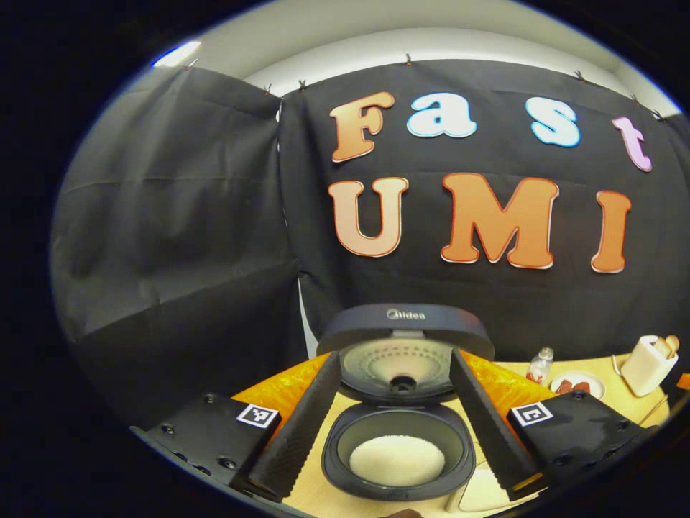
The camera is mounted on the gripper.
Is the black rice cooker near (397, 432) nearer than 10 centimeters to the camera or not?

no

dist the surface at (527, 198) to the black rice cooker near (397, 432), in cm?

72.4 centimeters or so.

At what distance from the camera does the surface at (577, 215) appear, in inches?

Depth: 14.4 inches.

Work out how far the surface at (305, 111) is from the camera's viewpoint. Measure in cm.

Roughly 91.3 centimeters from the viewpoint.

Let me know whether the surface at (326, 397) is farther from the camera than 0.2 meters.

no

